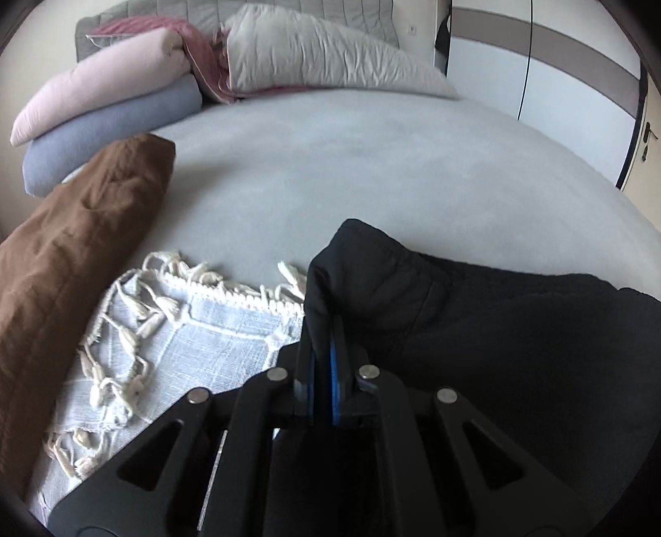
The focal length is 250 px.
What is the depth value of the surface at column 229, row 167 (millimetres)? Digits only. 272
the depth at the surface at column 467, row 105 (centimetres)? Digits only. 70.6
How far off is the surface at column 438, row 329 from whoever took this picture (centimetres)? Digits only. 12.1
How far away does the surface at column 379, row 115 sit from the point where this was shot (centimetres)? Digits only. 44.4
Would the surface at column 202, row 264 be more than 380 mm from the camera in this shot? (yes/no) no
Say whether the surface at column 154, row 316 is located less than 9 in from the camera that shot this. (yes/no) yes
